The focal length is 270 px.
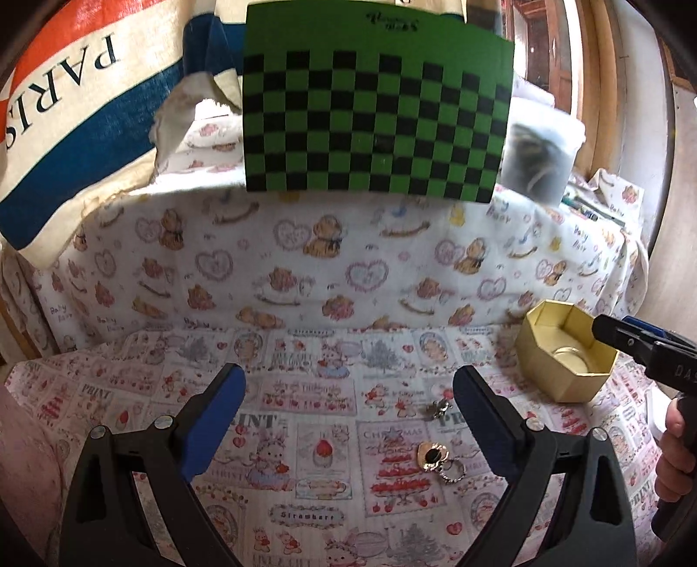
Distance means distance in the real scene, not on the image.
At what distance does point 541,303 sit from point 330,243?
24.5 cm

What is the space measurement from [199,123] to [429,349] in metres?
0.356

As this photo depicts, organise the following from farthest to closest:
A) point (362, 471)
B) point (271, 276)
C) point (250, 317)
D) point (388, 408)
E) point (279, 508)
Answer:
1. point (250, 317)
2. point (271, 276)
3. point (388, 408)
4. point (362, 471)
5. point (279, 508)

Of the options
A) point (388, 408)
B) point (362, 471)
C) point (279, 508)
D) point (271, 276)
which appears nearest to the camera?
point (279, 508)

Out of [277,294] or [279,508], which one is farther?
[277,294]

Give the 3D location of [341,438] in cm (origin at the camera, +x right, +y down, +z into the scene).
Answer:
(-0.4, 10.2, 16.7)

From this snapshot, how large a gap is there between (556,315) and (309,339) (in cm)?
29.4

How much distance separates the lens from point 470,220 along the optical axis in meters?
0.201

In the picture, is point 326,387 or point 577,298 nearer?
point 326,387

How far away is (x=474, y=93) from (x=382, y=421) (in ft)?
0.772

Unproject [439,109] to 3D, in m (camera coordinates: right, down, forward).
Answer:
(0.057, -0.111, 0.129)

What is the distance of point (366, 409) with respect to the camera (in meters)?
0.188

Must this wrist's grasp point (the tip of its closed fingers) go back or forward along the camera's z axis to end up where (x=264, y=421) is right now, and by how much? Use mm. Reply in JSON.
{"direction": "forward", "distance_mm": 39}

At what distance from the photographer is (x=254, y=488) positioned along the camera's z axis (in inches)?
5.01

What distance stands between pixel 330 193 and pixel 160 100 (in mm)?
170

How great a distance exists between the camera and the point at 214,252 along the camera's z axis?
0.201 m

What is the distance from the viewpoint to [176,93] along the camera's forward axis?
10.4 cm

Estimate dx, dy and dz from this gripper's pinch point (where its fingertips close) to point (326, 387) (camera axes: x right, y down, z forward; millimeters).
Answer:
(-16, 41, 72)

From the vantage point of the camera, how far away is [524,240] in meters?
0.215

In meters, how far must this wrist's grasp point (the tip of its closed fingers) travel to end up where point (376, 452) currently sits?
0.083

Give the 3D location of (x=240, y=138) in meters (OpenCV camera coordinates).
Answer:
(-0.115, -0.165, 0.238)

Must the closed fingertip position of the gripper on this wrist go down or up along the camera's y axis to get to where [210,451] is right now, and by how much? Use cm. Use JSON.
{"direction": "down", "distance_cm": 1.9}

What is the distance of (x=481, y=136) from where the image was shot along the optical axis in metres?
0.140

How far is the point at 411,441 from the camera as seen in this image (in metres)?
0.167

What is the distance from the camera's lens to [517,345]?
24.4 cm

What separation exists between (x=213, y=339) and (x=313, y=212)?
15.5cm

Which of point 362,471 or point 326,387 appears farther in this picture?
point 326,387
